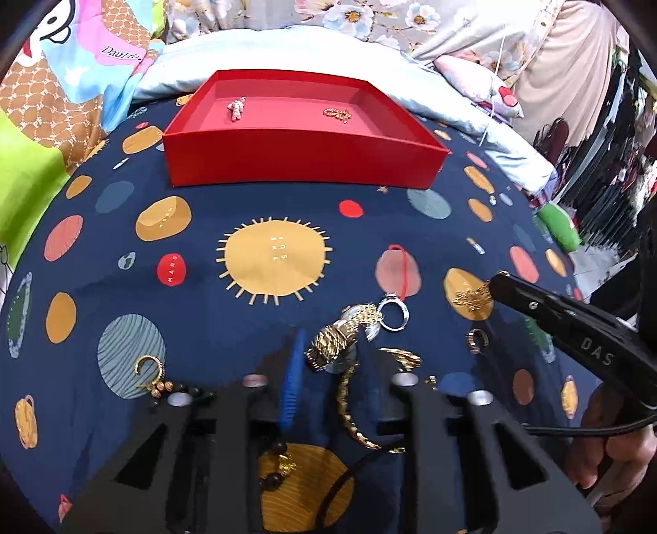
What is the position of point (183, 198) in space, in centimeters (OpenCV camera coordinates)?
(-11.2, -5.3, 16.8)

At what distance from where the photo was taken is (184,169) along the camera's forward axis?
0.160 meters

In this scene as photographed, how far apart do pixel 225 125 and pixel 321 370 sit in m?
0.274

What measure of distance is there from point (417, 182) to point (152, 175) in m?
0.250

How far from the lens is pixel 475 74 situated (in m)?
0.708

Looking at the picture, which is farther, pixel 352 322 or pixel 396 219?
pixel 396 219

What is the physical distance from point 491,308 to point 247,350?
180 mm

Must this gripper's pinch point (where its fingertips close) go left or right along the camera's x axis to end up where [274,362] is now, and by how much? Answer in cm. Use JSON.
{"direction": "left", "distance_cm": 2.0}

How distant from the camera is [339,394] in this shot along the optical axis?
0.113 m

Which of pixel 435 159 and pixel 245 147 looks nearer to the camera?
pixel 245 147

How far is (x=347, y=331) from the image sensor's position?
0.413 ft

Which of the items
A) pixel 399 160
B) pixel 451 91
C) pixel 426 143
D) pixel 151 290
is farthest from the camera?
pixel 451 91

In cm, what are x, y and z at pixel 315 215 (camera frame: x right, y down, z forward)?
(-1.0, -3.8, 18.3)

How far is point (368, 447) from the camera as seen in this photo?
10.2cm

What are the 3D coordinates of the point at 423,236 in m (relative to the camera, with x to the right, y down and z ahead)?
(0.078, -0.025, 0.197)

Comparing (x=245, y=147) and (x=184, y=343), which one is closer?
(x=184, y=343)

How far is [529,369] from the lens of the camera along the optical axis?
0.144 m

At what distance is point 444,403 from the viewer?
0.062m

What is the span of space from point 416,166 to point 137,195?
0.808ft

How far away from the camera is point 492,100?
0.731 meters

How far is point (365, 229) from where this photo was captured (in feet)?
0.611

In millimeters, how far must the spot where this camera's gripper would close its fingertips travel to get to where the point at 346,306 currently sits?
23

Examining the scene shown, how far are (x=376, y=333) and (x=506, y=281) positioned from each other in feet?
0.309

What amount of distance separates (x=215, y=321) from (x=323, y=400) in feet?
0.229

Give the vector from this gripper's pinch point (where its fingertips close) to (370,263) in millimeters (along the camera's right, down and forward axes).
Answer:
(28, -37, 38)

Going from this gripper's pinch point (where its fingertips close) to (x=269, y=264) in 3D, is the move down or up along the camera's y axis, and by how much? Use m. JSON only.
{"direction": "up", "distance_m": 0.036}

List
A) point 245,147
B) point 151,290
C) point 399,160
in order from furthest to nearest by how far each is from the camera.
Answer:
point 399,160 > point 245,147 > point 151,290
